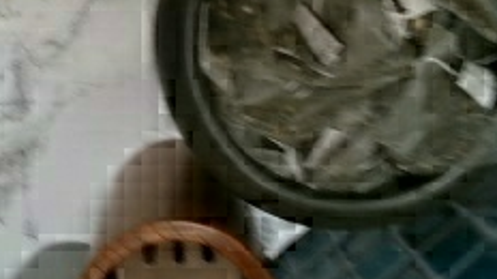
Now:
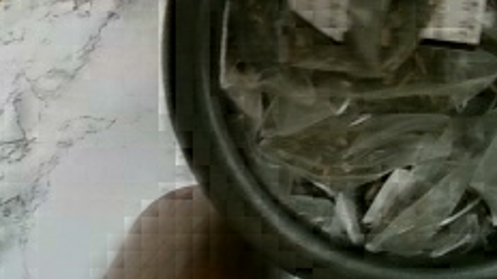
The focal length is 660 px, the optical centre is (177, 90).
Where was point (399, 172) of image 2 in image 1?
[331, 132]
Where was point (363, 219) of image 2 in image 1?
[305, 166]
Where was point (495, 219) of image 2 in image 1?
[400, 165]
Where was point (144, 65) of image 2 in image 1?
[126, 36]
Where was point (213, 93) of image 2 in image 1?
[195, 72]
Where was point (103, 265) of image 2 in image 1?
[92, 209]
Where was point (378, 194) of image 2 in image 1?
[316, 147]
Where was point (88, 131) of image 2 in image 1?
[80, 94]
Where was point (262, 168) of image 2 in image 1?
[232, 128]
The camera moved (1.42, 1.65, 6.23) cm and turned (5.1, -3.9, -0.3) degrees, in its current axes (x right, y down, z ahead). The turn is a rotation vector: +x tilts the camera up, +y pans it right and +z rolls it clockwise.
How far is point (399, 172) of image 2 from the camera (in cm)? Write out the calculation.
Match in image 1: (331, 132)
Lens distortion: small
Corrected for the turn = (331, 132) rotated by (-5.1, 3.9, 0.3) degrees = (381, 194)
Shift in y = 194 − 172 = 22 px
Pixels from centre = 194 − 90 = 104 px
Depth = (focal length × move down − pixels from centre × move ahead) ÷ shift = (660 × 1.65 − 104 × 6.23) ÷ 22 = (1089 − 647.92) ÷ 22 = 441.08 ÷ 22 = 20.0 cm
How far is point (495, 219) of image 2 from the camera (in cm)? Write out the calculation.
Match in image 1: (400, 165)
Lens distortion: small
Corrected for the turn = (400, 165) rotated by (-5.1, 3.9, 0.3) degrees = (454, 229)
Shift in x = 454 − 495 = -41 px
Pixels from centre = 454 − 177 = 277 px
Depth = (focal length × move right − pixels from centre × move ahead) ÷ shift = (660 × 1.42 − 277 × 6.23) ÷ (-41) = (937.2 − 1725.71) ÷ (-41) = -788.51 ÷ (-41) = 19.2 cm
